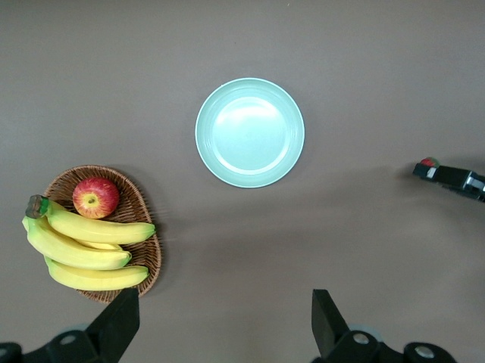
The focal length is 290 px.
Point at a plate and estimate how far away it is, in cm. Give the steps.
Location: (250, 128)
Endpoints: (195, 133), (304, 133)
Span in the image = 304 − 195 = 109 px
Physical span ≈ 19.7 cm
Depth = focal length × physical span / span in the image = 290 × 19.7 / 109 = 52.4 cm
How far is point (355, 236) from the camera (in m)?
0.577
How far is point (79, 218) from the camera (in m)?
0.510
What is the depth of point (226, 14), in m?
0.526
